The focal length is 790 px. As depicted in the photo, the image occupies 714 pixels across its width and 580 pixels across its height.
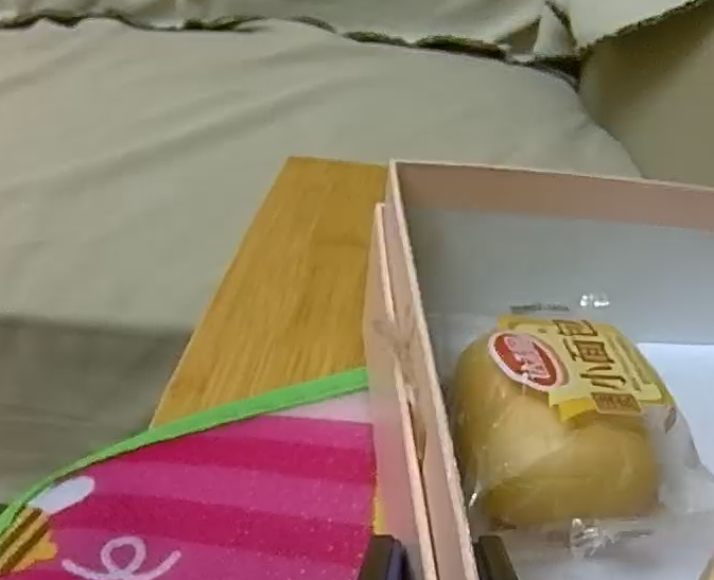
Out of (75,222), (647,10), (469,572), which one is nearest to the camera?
(469,572)

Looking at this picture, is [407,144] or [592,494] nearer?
[592,494]

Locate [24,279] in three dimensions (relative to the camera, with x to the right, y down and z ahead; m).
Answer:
(-0.209, -0.010, 0.471)

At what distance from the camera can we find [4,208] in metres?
0.520

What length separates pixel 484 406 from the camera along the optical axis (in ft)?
0.659

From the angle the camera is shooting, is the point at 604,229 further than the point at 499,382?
Yes

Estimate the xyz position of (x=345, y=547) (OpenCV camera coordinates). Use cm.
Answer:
(-0.4, 6.5, 19.5)

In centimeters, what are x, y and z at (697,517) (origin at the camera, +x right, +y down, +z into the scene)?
(9.0, 6.0, 19.1)

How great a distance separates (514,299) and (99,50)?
0.683 m

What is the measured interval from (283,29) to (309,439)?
748 millimetres

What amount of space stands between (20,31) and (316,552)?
0.885m

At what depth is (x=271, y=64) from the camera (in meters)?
0.768

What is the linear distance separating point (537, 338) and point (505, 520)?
53 millimetres

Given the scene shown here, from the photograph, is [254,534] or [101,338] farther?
[101,338]

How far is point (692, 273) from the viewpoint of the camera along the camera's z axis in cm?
25.8

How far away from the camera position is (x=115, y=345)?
45.6 centimetres

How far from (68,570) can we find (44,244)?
357 millimetres

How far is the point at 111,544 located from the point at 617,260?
0.588 ft

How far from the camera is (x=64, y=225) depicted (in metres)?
0.507

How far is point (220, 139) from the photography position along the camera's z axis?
23.92 inches

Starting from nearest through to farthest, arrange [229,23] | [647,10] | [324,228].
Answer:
[324,228] → [647,10] → [229,23]

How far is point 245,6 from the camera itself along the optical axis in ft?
3.086

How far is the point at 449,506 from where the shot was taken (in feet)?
0.401
